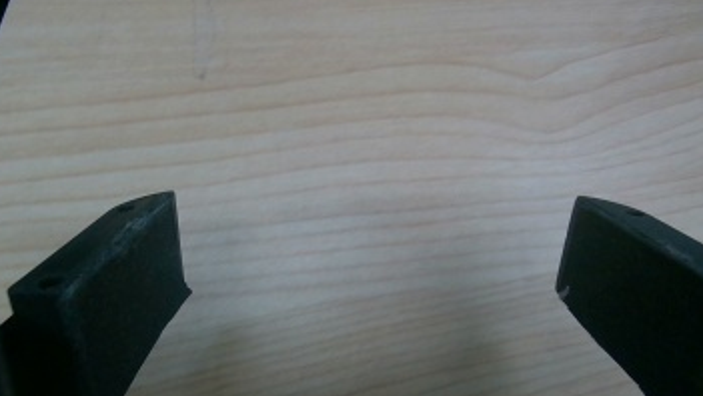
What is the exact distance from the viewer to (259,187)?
0.438 ft

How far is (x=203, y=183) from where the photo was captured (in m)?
0.13

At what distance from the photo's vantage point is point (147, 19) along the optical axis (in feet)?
0.56

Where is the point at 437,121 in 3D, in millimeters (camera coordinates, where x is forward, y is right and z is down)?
(149, 29, -26)

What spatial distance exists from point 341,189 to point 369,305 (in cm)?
3.7

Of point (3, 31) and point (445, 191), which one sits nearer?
point (445, 191)

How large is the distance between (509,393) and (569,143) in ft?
0.27

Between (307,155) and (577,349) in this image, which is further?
(307,155)

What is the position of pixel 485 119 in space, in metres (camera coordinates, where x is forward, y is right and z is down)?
(0.150, 0.045, -0.027)

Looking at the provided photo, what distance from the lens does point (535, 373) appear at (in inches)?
4.34

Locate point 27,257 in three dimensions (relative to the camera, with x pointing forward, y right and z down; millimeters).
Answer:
(119, -93, 17)

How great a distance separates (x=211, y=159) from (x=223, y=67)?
1.63 inches

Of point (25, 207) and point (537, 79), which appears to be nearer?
point (25, 207)

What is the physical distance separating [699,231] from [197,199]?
150mm

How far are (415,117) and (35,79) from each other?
13.8cm

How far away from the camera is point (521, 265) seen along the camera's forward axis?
0.12 m

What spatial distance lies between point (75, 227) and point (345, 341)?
0.09 metres

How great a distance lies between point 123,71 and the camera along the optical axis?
156 mm

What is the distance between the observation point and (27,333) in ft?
0.19

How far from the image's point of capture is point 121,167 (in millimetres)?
135

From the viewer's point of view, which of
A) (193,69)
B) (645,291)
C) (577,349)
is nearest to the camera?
(645,291)

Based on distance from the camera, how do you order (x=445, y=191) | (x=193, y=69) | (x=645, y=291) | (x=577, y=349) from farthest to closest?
1. (x=193, y=69)
2. (x=445, y=191)
3. (x=577, y=349)
4. (x=645, y=291)

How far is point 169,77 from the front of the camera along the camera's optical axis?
15.5 centimetres
